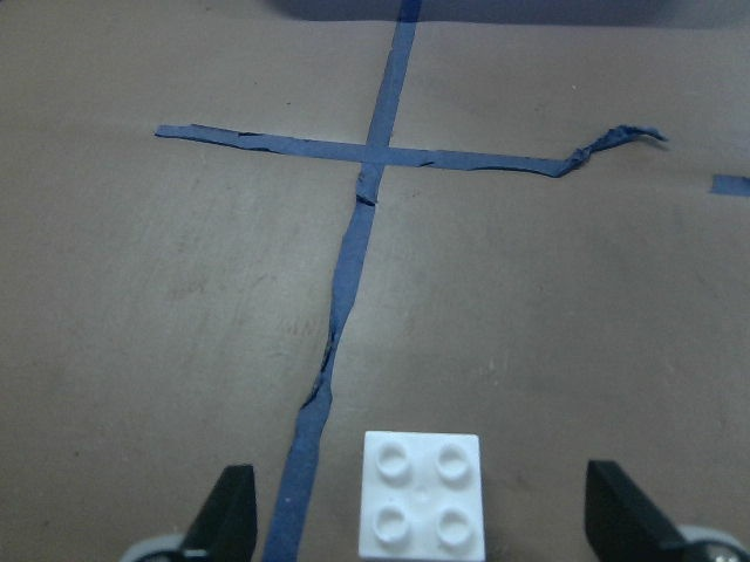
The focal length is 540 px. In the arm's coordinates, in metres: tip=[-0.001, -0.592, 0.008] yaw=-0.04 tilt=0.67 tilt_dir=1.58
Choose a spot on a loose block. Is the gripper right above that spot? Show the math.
Loose block: at (422, 498)
Spot straight below the gripper: (418, 480)
Gap right in the image ≈ 0.001 m
Gap up in the image ≈ -0.008 m
Image right, in the arm's axes = (cos(yaw), sin(yaw)) = (cos(-0.04), sin(-0.04)) = (0.999, -0.040)
Image up, in the arm's axes = (-sin(yaw), cos(yaw)) = (0.040, 0.999)
Move = gap right × image right + gap up × image up = 0.001 × (0.999, -0.040) + (-0.008) × (0.040, 0.999) = (0.001, -0.008) m
Target = tip + move = (-0.001, -0.592) + (0.001, -0.008) = (0.000, -0.600) m
Length of the move = √(0.001² + (-0.008)²) = 0.008 m
Lined up (within 0.02 m)? 0.008 < 0.02, so yes
